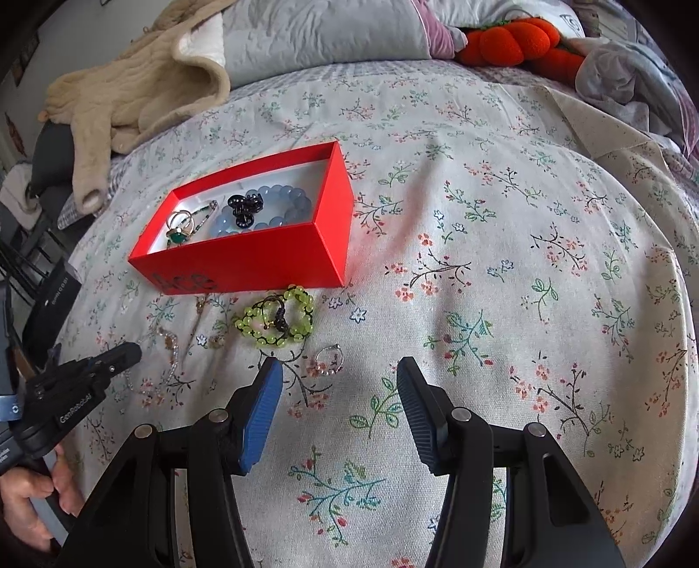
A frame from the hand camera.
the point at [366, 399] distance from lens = 13.2 cm.
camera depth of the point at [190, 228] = 19.8 cm.
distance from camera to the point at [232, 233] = 16.9 cm.
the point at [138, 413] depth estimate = 15.1 cm.
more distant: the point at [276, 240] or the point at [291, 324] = The point at [291, 324].
